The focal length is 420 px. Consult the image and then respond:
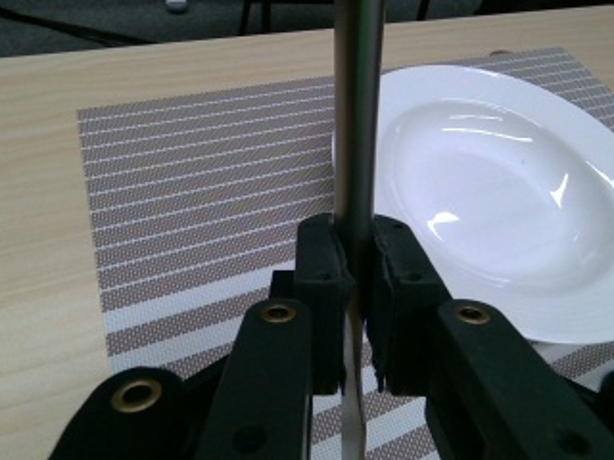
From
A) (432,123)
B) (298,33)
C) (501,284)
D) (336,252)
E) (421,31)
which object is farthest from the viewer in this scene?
(421,31)

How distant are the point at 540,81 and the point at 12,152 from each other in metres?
0.417

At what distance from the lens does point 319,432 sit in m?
0.184

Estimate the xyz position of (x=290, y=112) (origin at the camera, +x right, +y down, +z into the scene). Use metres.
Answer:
(-0.012, -0.086, 0.304)

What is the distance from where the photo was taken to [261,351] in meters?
0.062

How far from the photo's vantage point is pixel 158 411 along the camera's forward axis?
0.056m

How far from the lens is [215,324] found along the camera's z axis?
20.6 cm

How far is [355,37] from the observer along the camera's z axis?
0.234ft

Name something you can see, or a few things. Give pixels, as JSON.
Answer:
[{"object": "knife", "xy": [355, 115]}]

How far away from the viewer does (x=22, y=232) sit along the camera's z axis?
0.221 metres

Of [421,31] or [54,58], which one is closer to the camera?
[54,58]

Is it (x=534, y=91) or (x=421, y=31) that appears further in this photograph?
(x=421, y=31)

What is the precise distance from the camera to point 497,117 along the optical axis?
0.973 feet

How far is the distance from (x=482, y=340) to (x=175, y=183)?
22.1 centimetres

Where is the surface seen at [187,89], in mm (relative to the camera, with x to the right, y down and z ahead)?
(-87, -102, 303)

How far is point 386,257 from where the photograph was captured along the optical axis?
0.087 meters

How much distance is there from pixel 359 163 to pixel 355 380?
1.83 inches

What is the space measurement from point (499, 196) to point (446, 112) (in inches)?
2.78
